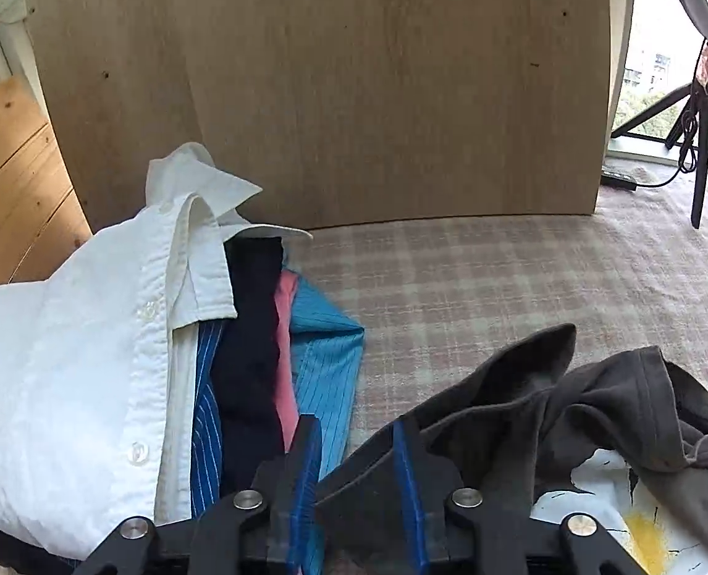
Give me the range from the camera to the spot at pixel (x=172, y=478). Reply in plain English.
The depth of the spot at pixel (x=172, y=478) is 5.9 in.
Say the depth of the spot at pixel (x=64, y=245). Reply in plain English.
The spot at pixel (x=64, y=245) is at a depth of 14.2 in.
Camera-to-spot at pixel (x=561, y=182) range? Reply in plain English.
The camera is separated from the spot at pixel (x=561, y=182) by 14.0 in.
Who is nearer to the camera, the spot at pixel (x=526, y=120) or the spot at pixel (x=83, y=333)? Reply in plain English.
In the depth comparison of the spot at pixel (x=526, y=120) and the spot at pixel (x=83, y=333), the closer one is the spot at pixel (x=83, y=333).
